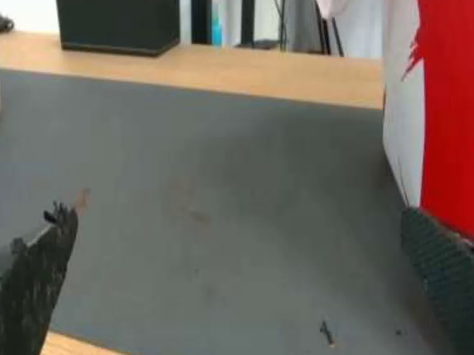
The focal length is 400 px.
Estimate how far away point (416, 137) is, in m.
0.229
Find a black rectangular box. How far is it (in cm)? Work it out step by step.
Position in the image: (109, 12)
Endpoints: (58, 13), (179, 16)
Size in the image = sqrt((179 - 58)**2 + (16 - 13)**2) = 121 px
Real size ~ 22.5 cm
Distance from the camera = focal length * real size / size in the image = 400 * 22.5 / 121 = 74.4 cm
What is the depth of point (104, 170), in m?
0.392
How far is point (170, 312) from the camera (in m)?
0.254
